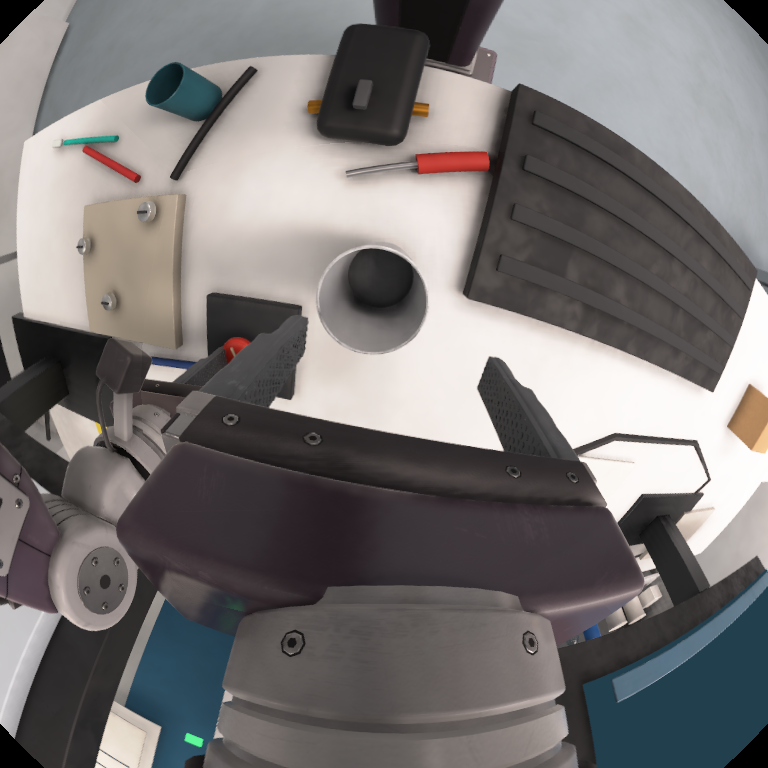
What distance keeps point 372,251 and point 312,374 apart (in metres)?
0.17

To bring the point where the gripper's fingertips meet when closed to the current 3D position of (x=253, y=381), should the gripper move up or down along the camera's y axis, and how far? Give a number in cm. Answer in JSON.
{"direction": "down", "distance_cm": 1.7}

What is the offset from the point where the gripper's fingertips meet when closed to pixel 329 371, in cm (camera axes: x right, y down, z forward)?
(-7.4, 0.3, 18.6)

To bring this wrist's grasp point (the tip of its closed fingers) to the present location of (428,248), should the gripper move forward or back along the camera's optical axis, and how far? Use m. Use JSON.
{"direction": "forward", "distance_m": 0.114}

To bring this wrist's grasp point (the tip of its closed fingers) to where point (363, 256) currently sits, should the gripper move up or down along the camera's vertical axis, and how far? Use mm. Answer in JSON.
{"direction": "up", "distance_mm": 112}

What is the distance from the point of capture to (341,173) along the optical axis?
0.861ft

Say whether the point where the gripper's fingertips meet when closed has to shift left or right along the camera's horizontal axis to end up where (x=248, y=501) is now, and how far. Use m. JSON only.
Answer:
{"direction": "left", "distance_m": 0.032}

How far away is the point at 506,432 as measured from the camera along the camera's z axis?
140mm

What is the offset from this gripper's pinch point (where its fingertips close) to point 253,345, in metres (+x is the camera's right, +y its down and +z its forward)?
(-0.065, 0.001, -0.057)

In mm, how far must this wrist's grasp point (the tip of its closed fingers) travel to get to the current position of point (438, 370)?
189

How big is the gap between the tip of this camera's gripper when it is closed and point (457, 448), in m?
0.11

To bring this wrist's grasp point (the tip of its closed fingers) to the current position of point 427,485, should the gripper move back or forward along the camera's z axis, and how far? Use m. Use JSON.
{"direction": "back", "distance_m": 0.121}

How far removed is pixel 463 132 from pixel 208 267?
322mm

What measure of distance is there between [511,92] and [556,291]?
230mm

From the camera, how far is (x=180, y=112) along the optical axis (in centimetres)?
18.1

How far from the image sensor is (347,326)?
0.794 ft

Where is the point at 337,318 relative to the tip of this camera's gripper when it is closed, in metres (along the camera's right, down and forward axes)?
(-0.044, -0.033, 0.051)

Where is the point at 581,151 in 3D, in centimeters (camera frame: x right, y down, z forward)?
(20.5, -24.2, 20.9)

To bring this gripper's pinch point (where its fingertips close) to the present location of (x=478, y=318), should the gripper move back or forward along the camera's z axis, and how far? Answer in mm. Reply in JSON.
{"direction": "forward", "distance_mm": 147}

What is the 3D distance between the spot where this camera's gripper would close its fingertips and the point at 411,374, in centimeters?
18.6
